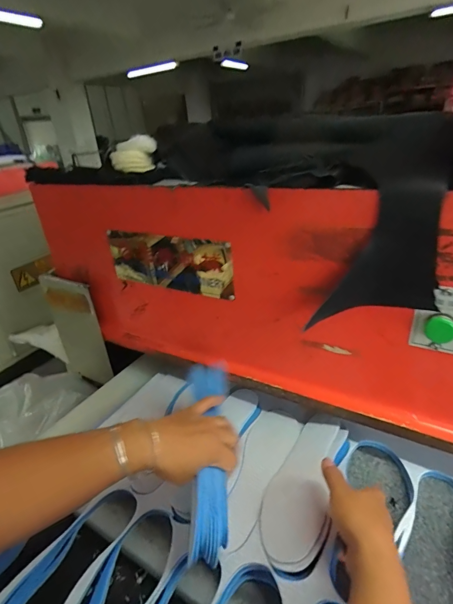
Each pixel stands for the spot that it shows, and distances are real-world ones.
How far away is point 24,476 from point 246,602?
0.290 metres

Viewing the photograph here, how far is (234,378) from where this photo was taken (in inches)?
24.43

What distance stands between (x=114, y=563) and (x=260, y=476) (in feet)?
0.731

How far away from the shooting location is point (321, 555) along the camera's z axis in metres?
0.386

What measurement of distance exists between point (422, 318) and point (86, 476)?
1.406 feet

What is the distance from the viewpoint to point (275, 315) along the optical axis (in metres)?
0.552

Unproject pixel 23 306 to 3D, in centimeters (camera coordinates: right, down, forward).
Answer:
(-62.6, 1.4, 105.2)

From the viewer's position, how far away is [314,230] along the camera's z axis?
45.3 centimetres

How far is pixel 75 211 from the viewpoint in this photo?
0.669 metres

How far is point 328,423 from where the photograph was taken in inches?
22.45

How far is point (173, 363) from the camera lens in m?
0.732

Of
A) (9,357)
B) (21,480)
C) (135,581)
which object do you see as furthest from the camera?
(9,357)

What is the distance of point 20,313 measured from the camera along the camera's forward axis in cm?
104.9

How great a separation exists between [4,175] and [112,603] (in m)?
1.104

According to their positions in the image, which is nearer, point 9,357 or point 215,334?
point 215,334

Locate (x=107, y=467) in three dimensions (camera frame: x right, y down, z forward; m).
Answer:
(-0.125, 0.174, 0.357)

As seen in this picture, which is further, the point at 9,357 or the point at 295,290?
the point at 9,357

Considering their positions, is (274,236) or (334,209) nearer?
(334,209)

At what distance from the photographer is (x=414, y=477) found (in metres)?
0.491

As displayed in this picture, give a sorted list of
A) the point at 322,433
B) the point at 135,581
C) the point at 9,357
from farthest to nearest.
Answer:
the point at 9,357
the point at 322,433
the point at 135,581

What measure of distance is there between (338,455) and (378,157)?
1.433 feet

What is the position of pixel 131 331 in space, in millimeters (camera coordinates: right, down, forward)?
(-207, 64, 740)

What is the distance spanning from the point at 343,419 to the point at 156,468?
12.87 inches
